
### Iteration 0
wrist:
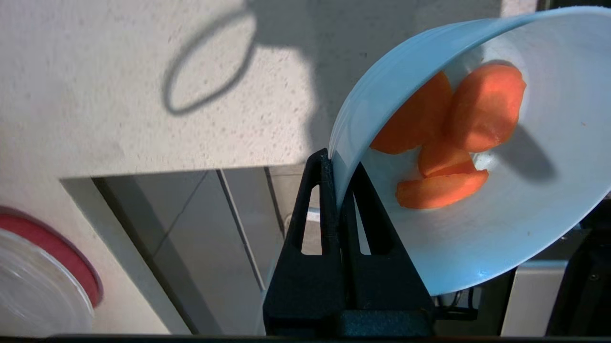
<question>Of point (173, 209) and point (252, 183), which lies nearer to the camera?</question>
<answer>point (173, 209)</answer>
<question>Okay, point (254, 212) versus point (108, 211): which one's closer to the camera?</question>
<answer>point (108, 211)</answer>

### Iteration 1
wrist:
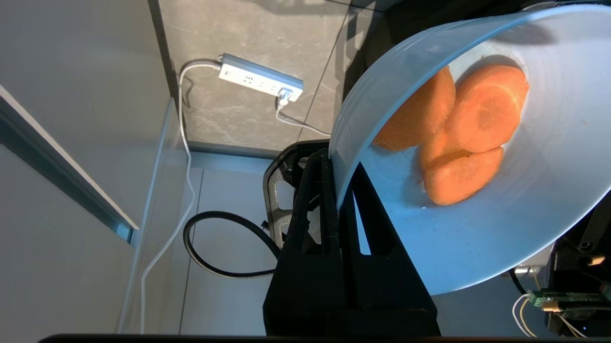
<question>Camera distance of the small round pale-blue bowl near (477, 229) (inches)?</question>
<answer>6.1</answer>
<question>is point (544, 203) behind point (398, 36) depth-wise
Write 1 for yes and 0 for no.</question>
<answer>0</answer>
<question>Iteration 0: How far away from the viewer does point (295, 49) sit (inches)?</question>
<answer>10.3</answer>
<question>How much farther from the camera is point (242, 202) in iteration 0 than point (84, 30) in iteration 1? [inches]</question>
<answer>26.5</answer>
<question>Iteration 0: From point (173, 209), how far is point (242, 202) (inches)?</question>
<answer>14.2</answer>
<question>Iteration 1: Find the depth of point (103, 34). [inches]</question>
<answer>14.1</answer>
